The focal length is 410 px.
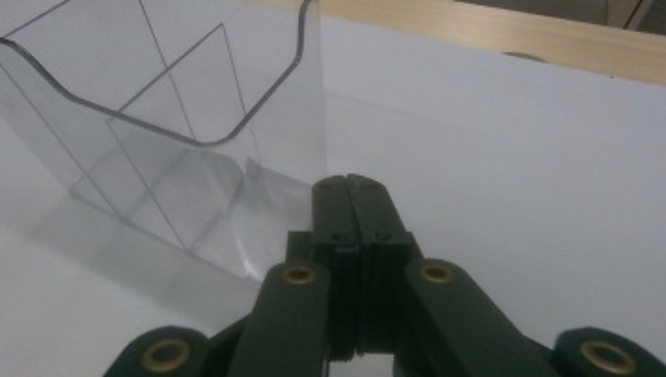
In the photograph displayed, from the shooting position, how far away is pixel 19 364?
152 millimetres

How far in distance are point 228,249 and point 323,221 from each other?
0.269ft

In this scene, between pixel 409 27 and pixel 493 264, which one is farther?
pixel 409 27

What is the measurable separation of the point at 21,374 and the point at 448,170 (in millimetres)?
205

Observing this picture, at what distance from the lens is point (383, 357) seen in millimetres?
153

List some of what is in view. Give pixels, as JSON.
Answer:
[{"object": "clear organizer", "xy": [146, 105]}]

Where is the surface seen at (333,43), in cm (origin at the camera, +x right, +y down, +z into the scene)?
(0.0, -10.1, 28.1)

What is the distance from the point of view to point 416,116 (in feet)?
0.769

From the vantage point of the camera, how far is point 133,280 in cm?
17.3

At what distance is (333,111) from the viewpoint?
23.8 centimetres

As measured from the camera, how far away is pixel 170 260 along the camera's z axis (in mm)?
179

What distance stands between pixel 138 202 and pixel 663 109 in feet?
0.903

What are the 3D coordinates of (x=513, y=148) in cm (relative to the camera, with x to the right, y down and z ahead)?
(9.4, -2.1, 21.7)

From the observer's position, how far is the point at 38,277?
175 millimetres

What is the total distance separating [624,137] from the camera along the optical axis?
0.221 meters

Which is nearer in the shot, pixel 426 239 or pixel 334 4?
pixel 426 239

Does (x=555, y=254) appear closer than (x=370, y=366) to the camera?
No

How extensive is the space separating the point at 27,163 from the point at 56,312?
4.04 inches
